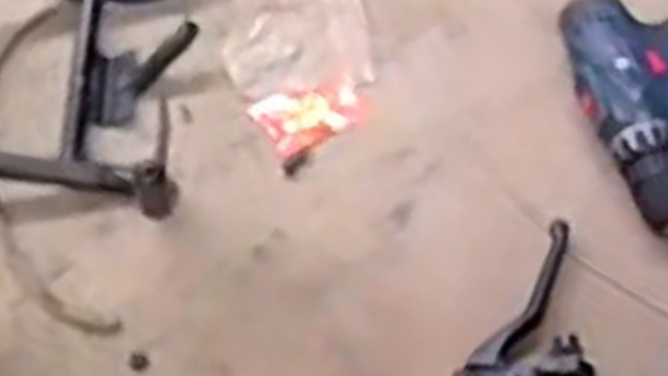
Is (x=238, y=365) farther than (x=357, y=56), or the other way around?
(x=357, y=56)

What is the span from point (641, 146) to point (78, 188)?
0.383 meters

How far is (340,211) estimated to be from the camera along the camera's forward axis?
36.98 inches

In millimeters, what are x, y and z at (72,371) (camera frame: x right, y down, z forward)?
(-167, 118, 903)

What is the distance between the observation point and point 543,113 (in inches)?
37.86

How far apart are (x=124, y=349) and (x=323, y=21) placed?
0.945 ft

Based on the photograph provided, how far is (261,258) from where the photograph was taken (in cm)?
92.7

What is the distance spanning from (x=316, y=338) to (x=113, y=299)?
137mm

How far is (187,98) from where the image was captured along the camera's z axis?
0.999 metres

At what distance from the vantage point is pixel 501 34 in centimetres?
100.7

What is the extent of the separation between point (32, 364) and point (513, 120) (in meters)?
0.362

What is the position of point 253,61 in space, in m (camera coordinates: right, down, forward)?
(-0.058, -0.092, 1.014)

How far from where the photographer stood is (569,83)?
0.964m

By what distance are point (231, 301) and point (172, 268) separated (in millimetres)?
47

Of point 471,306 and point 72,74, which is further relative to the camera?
point 72,74

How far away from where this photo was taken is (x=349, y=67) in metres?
1.009

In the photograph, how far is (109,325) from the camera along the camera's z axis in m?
0.914

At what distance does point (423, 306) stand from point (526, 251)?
0.078 meters

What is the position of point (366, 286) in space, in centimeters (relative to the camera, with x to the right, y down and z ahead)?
(2.1, 6.5, 91.3)

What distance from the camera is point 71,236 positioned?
0.949 metres
